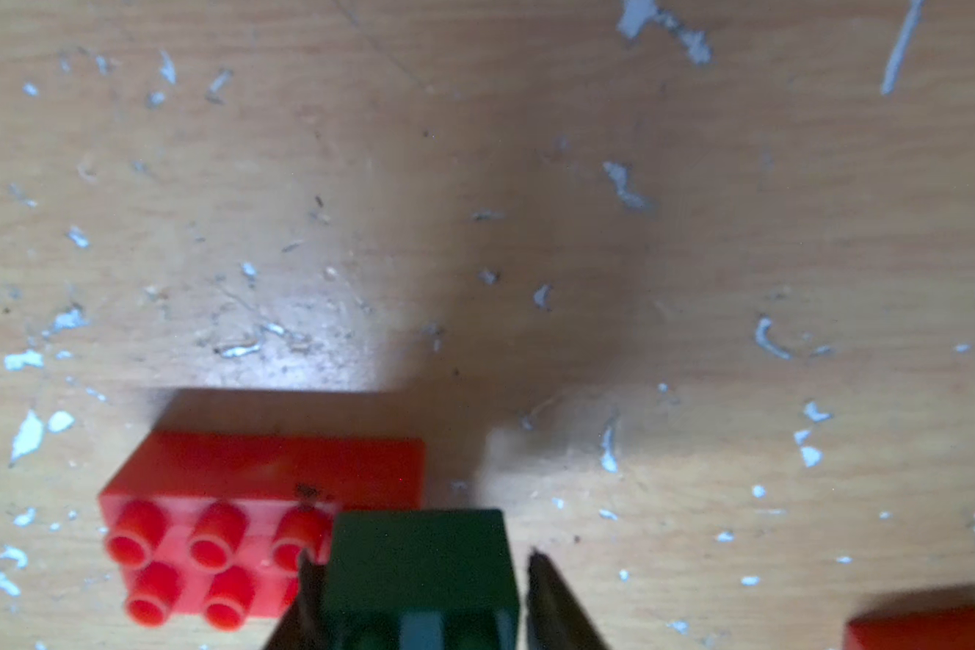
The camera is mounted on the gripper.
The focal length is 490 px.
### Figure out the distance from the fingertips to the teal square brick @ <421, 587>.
22 mm

